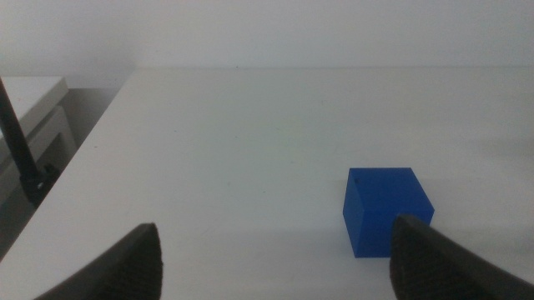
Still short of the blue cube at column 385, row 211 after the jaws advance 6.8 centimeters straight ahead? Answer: Yes.
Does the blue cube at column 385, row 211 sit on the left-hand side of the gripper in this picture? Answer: No.
